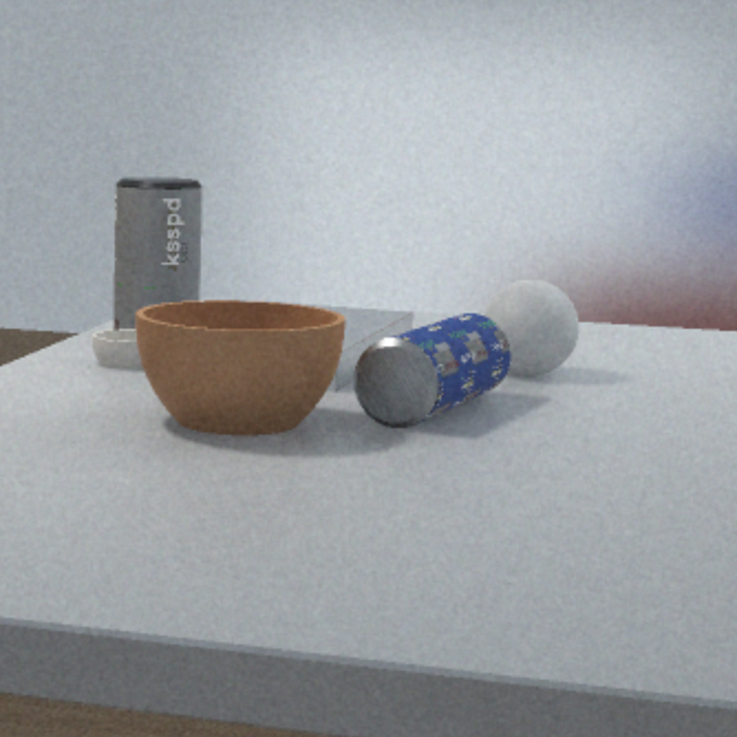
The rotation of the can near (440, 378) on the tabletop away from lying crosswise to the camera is 66 deg.
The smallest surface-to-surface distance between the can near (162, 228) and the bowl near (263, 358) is 213 mm.
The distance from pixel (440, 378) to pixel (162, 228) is 336 mm.
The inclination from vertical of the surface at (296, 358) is 8 deg.
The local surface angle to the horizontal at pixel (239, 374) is 76 deg.
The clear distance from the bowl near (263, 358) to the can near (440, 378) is 12 mm.
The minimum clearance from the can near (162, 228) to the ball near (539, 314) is 226 mm.
